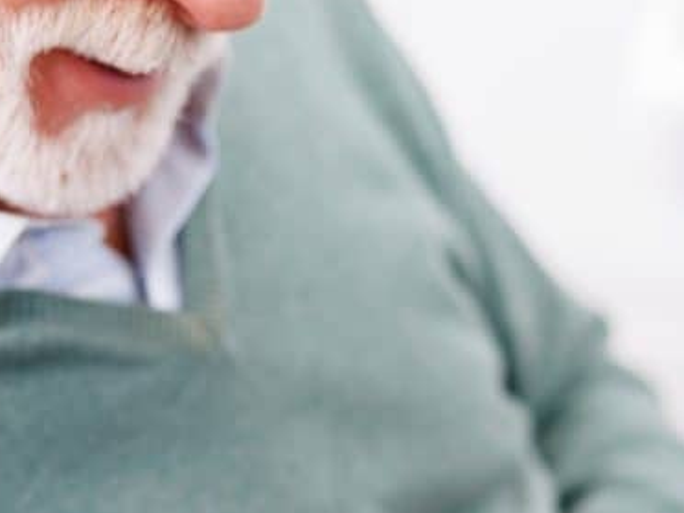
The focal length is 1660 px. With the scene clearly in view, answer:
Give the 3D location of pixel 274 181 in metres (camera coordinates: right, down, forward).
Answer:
(-0.04, -0.04, 1.00)

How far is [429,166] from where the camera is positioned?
1137mm

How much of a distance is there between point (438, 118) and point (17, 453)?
17.7 inches

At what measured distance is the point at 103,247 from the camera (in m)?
0.91

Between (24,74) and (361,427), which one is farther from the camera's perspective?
(361,427)

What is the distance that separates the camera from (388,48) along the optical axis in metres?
1.14

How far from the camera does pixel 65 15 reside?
793 mm

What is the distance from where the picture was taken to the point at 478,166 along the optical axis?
74.7 inches

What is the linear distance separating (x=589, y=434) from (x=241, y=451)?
0.34m

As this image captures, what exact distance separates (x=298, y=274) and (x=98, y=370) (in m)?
0.17

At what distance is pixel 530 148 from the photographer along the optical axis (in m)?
1.86

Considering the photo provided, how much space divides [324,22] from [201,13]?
1.07ft

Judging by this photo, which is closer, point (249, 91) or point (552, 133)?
point (249, 91)

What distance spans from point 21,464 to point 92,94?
0.19 meters

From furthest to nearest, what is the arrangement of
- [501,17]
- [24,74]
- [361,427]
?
[501,17] > [361,427] > [24,74]

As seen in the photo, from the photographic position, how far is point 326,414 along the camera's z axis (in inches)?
36.8

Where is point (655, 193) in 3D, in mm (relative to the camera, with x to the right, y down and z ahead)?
(338, -67, 1796)

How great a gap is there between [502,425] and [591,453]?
112mm

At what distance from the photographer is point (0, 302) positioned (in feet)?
2.72

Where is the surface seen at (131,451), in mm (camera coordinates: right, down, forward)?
(-108, 100, 850)

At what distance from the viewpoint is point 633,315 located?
183 centimetres

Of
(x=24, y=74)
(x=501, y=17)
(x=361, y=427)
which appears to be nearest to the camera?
(x=24, y=74)
